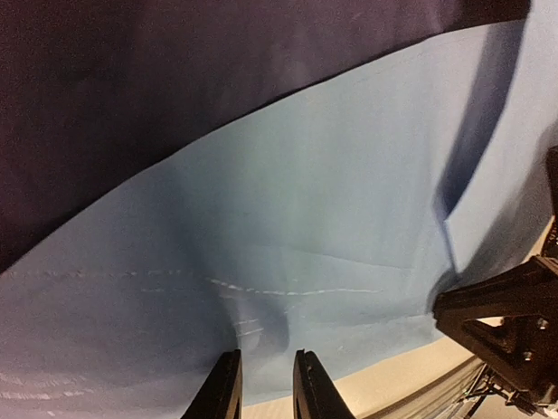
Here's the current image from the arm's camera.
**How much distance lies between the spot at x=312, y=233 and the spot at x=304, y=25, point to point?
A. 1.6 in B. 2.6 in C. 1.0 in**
B

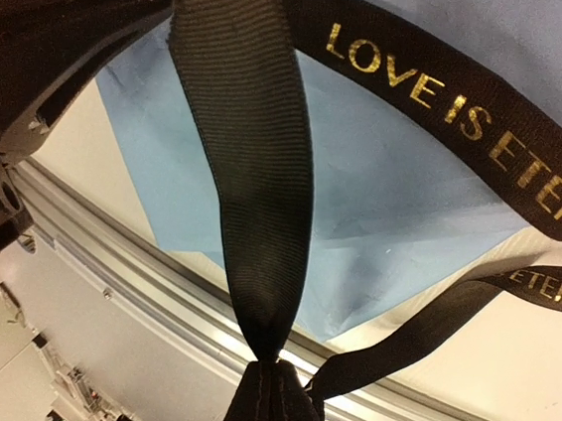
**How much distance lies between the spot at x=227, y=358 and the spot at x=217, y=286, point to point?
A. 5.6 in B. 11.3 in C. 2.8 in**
C

